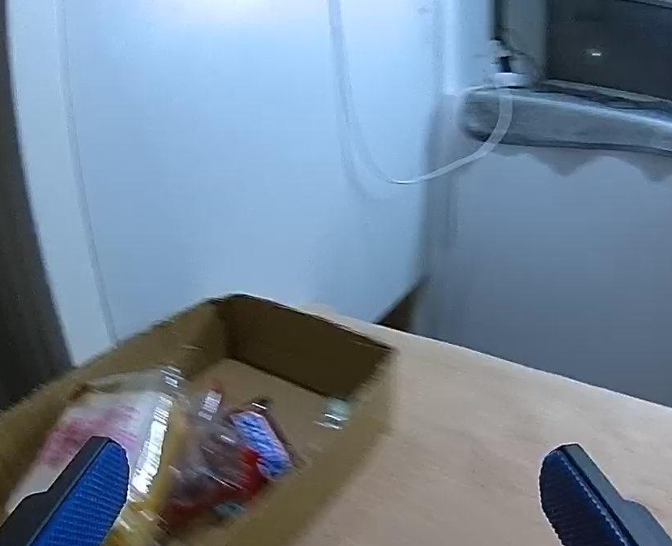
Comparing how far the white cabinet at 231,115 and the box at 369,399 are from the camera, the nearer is the box.
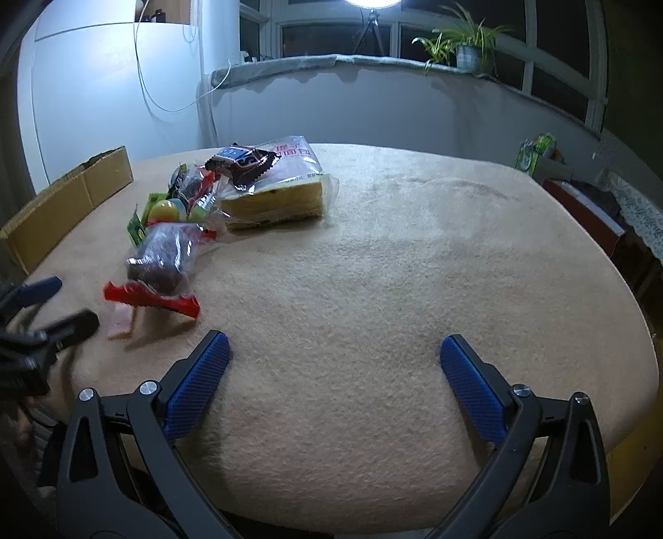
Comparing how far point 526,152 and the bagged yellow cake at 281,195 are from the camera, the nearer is the bagged yellow cake at 281,195.
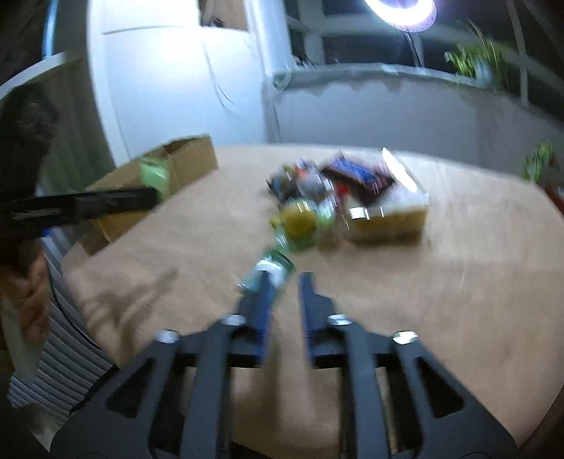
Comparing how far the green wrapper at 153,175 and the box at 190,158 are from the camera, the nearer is the green wrapper.
